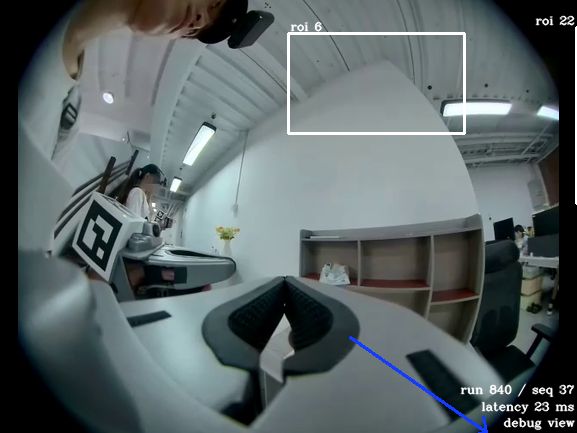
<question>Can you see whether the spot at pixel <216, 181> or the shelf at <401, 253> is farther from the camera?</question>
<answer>spot at pixel <216, 181></answer>
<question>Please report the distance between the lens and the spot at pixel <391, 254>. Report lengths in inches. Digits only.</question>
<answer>20.7</answer>
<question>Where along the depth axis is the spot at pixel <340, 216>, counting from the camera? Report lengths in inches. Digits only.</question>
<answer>28.7</answer>
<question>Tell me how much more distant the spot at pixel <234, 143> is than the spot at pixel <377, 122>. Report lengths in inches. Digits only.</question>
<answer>53.0</answer>
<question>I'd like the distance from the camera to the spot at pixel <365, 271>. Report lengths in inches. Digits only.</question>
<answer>23.3</answer>
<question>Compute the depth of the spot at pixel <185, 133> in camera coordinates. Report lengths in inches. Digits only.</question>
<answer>64.0</answer>
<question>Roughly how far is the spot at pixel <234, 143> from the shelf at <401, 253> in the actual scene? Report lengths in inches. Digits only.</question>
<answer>100.7</answer>
